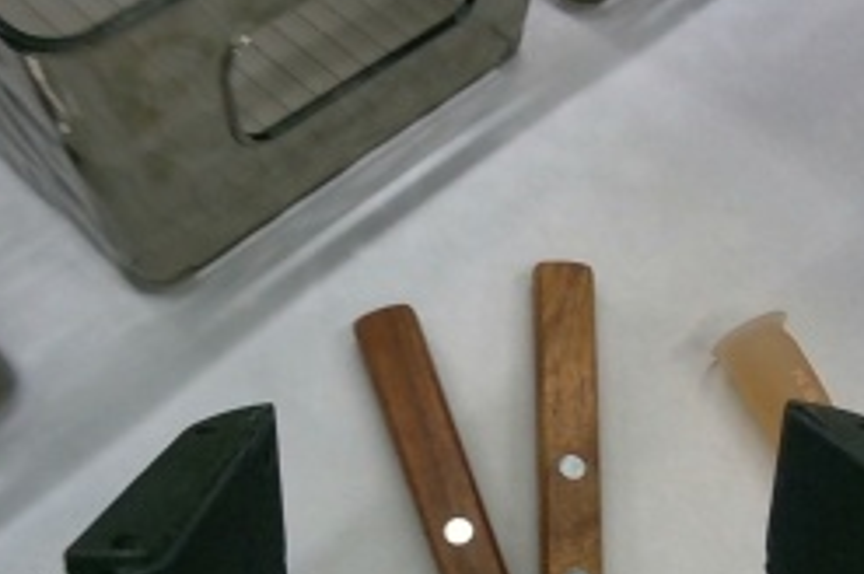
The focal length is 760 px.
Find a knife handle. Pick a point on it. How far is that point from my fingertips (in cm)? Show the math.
Where the fingertips would meet: pixel (533, 449), depth ≈ 11.4 cm
Knife handle: pixel (390, 334), depth ≈ 18.7 cm
Forward = object depth - fingertip depth = 18.7 - 11.4 = 7.3 cm
Right of the fingertips ≈ -2.9 cm
Down from the fingertips ≈ -2.4 cm
Total distance = √(forward² + right² + down²) = √(7.3² + (-2.9)² + (-2.4)²) = 8.2 cm
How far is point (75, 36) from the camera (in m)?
0.131
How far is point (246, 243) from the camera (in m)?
0.208
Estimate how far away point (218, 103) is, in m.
0.164
